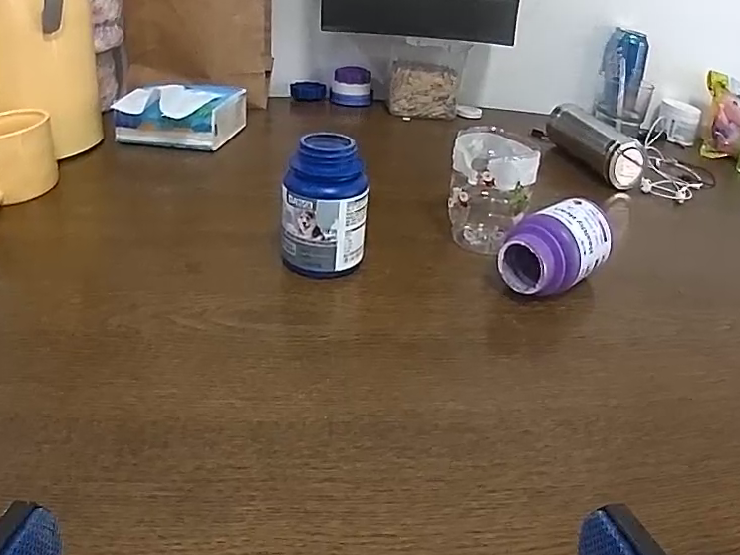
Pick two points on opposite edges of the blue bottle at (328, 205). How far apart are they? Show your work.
Physical size ≈ 6.2 cm
Edge pixels: (280, 204), (366, 206)
Size in the image = √((366 − 280)² + (206 − 204)²) = 86 px
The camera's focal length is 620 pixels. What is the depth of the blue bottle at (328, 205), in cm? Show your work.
Distance = focal length × physical size / size in the image = 620 × 6.2 / 86 = 44.7 cm
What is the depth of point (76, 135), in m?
0.64
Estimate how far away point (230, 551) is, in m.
0.27
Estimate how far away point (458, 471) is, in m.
0.32
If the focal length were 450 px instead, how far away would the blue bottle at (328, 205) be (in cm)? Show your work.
Distance = focal length × physical size / size in the image = 450 × 6.2 / 86 = 32.4 cm
